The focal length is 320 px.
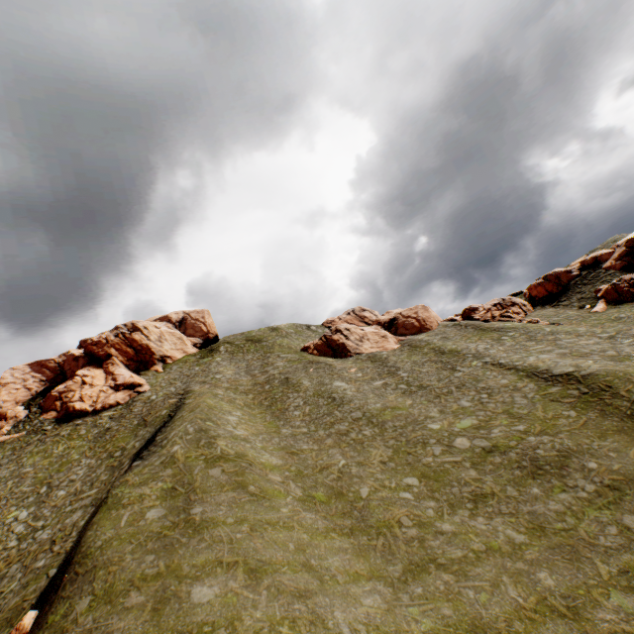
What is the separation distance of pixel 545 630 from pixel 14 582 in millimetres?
33165

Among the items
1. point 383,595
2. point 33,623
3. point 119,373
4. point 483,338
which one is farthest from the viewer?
point 119,373

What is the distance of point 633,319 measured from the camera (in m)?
39.5

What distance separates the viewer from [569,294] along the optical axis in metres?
55.9

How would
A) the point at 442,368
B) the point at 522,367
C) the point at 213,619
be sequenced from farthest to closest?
1. the point at 442,368
2. the point at 522,367
3. the point at 213,619

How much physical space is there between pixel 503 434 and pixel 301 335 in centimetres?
5313

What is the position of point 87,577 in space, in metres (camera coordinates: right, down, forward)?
(-11.82, 13.41, 16.34)

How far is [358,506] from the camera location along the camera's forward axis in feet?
68.8

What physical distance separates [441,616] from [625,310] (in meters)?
48.8

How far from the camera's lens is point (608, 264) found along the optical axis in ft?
175

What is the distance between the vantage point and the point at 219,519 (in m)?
18.9

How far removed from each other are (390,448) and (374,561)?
10.8m

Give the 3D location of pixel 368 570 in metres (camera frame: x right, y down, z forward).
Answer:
(2.60, 12.91, 16.17)

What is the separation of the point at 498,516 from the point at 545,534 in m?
2.25

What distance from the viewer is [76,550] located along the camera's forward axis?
18438 millimetres

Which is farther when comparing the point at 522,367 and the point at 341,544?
the point at 522,367

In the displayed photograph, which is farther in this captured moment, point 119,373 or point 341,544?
point 119,373

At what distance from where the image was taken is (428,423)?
28969 millimetres

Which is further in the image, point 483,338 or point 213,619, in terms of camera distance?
point 483,338

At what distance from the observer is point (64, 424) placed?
45.9 metres

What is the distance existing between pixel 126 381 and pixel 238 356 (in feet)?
62.6

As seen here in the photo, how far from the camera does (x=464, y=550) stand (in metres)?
16.7

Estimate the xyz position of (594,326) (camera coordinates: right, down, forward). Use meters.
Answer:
(36.35, 1.23, 41.47)
